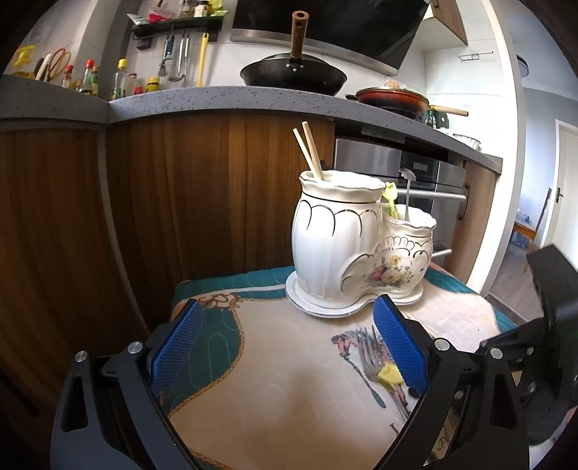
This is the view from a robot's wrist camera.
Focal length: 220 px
Prompt: What is the depth value of the printed mat at x=275, y=365? No need to be exact.
Response: Maybe 18 cm.

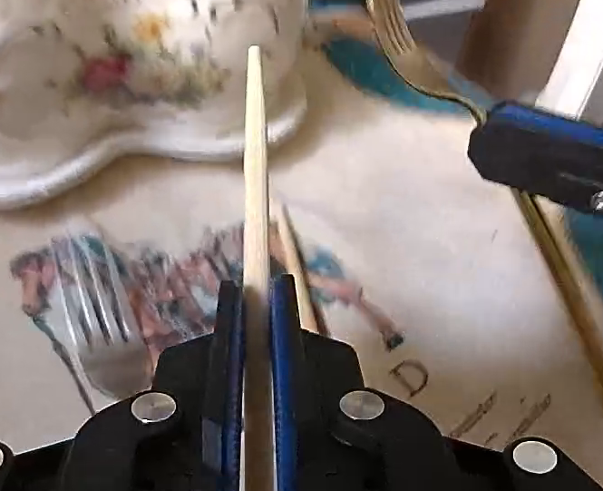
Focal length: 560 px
Prompt: What is the depth value of the white ceramic two-pot holder at x=79, y=34? No need to be exact.
Response: Maybe 16 cm.

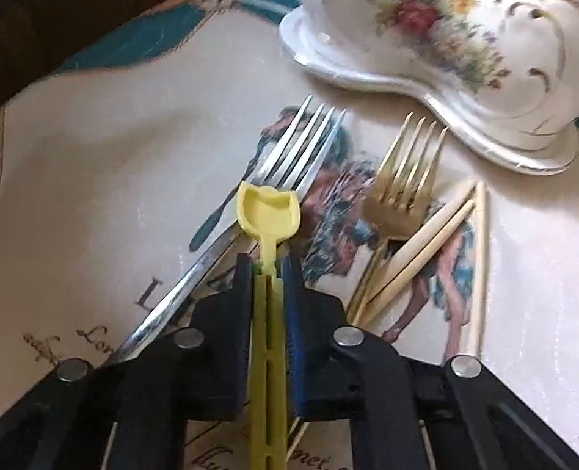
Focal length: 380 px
Prompt: What is the depth value of the yellow plastic utensil at x=269, y=212? No need to be exact.
Response: Maybe 15 cm.

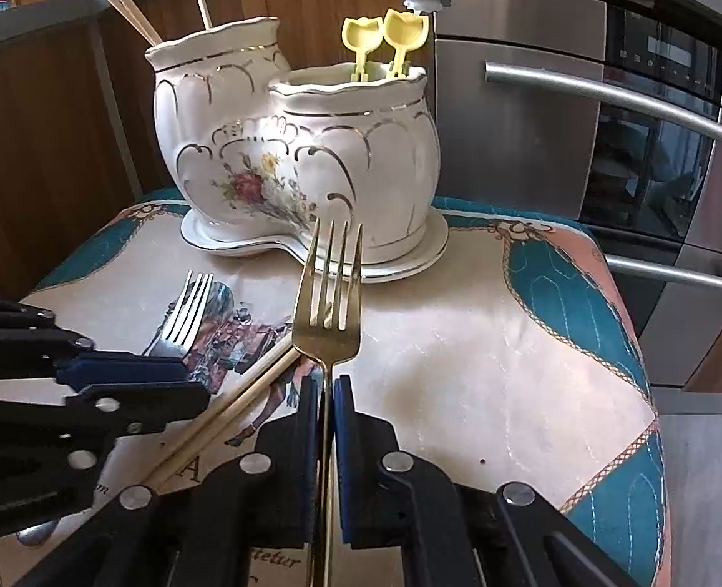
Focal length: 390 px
Prompt: What is the depth value of the slim gold metal fork at x=327, y=318? No need to be exact.
Response: Maybe 15 cm.

